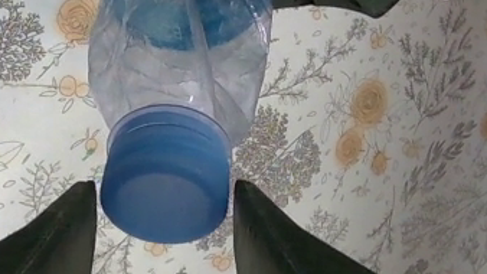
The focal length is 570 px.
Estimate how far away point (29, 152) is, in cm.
35.6
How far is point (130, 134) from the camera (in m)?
0.140
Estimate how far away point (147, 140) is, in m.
0.135
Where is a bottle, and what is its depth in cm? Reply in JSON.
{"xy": [179, 42], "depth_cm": 17.1}
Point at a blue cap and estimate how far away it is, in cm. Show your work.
Location: (166, 169)
Edges: (159, 241), (175, 108)
Apparent size = sqrt((175 - 159)^2 + (241 - 108)^2) = 134 px
Actual size: about 3.3 cm
Depth = focal length * actual size / apparent size = 570 * 3.3 / 134 = 14.0 cm
